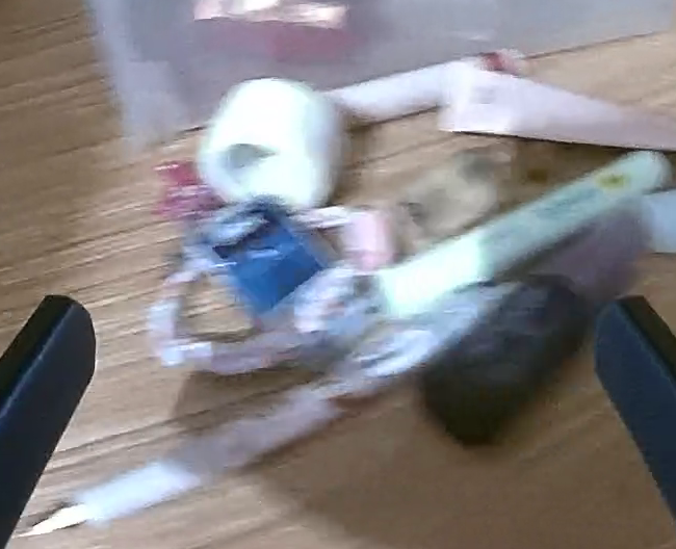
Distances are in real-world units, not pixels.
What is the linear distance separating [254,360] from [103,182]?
0.306 feet

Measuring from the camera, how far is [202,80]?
203mm

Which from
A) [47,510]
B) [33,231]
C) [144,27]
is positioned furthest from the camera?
[33,231]

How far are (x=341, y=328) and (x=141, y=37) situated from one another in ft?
0.342

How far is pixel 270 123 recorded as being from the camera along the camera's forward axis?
17.8 cm

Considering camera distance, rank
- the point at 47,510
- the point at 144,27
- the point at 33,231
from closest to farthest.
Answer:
1. the point at 47,510
2. the point at 144,27
3. the point at 33,231

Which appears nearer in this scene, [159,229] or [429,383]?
[429,383]

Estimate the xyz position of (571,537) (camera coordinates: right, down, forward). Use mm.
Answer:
(57, 70, 146)

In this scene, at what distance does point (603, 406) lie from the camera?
166mm

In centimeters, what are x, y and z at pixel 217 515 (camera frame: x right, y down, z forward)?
(-2.9, 6.2, 15.2)

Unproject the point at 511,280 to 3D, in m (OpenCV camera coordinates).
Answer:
(0.050, 0.003, 0.182)

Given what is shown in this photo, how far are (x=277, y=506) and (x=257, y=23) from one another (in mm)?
143

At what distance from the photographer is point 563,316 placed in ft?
0.506

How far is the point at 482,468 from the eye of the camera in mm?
158

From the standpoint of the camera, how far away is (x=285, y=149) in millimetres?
178

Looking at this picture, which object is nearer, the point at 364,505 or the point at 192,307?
the point at 364,505

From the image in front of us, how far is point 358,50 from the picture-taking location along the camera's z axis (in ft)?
0.706

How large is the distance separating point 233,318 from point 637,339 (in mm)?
118

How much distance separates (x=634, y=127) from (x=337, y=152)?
0.104 meters

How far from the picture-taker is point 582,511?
15.0 cm

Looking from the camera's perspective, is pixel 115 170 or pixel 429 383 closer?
pixel 429 383

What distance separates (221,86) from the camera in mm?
208

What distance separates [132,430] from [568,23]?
221 millimetres
